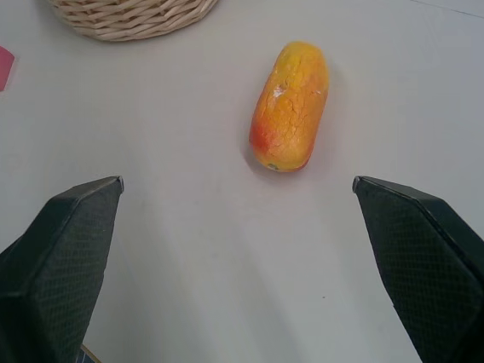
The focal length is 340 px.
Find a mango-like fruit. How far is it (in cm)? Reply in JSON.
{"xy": [290, 106], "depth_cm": 22.7}
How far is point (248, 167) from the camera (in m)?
0.250
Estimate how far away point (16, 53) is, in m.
0.360
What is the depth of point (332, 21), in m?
0.318
